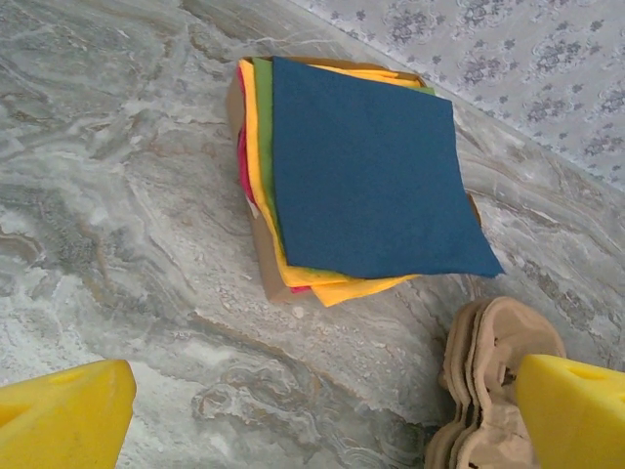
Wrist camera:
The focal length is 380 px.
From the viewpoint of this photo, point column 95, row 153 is 12.2 in away.
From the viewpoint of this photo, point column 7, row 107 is 11.7 in away.
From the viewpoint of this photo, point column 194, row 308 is 11.8 in away.
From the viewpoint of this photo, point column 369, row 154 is 13.3 in away.
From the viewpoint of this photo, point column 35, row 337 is 10.1 in away.
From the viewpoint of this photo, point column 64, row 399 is 2.8 in away.
